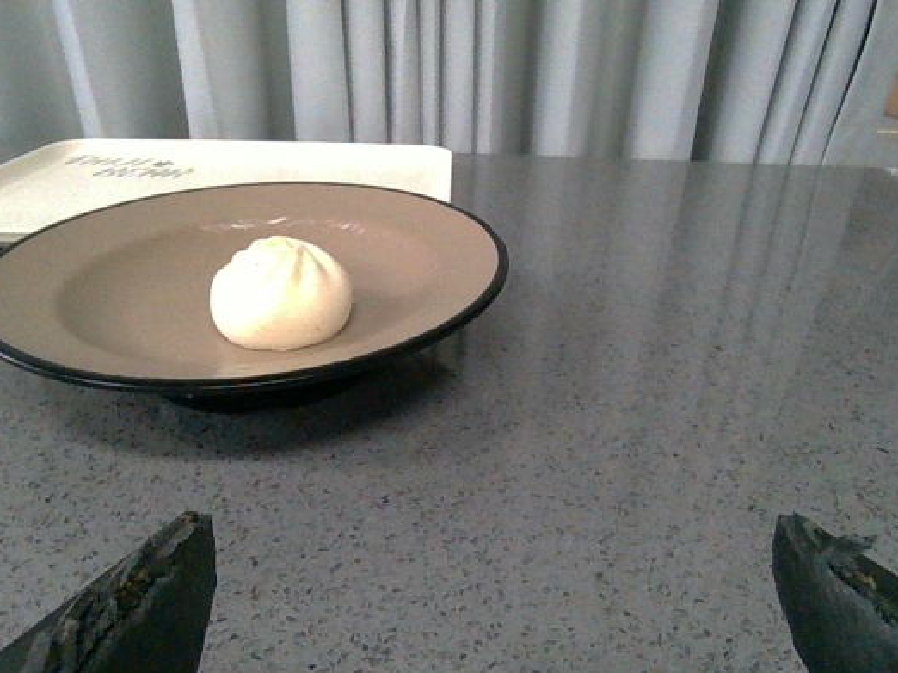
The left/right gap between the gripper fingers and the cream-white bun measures 6.5 centimetres left.
